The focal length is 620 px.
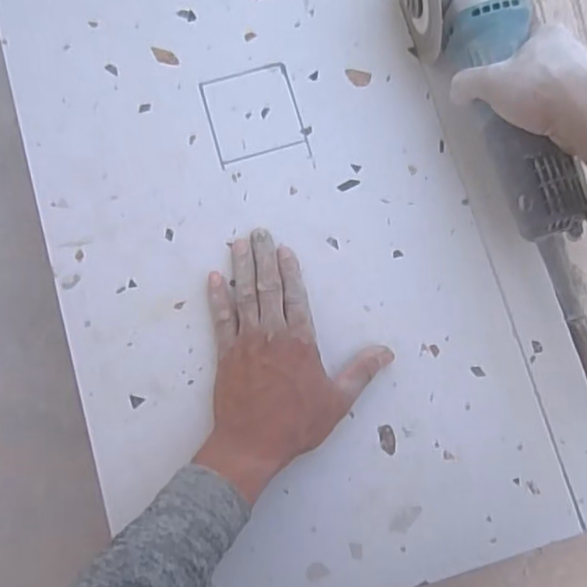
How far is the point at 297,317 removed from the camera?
48.8 cm

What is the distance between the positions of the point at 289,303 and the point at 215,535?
6.93 inches

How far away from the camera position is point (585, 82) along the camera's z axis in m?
0.400

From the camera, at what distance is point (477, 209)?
51.7 cm

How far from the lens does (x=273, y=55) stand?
0.548m

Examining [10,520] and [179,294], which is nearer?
[179,294]

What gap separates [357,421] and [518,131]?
0.255m

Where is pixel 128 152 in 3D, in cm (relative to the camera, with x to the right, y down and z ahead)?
(-13.9, -12.1, 54.0)

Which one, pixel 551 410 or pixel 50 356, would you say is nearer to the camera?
pixel 551 410

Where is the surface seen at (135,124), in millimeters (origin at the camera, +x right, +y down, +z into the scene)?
(-135, -146, 545)

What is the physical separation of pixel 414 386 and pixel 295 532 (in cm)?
14.6

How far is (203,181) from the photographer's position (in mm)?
534

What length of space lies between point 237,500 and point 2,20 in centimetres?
45.8

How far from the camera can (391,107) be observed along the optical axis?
535 mm

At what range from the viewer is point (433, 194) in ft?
1.704

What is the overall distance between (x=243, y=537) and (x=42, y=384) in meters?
0.263

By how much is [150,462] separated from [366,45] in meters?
0.395

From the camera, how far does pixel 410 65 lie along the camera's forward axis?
1.772ft

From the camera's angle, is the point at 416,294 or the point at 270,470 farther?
the point at 416,294

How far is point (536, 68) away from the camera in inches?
16.57

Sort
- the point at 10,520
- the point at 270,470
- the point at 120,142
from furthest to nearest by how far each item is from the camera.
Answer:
the point at 10,520 → the point at 120,142 → the point at 270,470

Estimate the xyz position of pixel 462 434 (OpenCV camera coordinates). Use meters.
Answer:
(0.134, 0.112, 0.489)

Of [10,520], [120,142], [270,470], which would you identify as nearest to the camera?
[270,470]
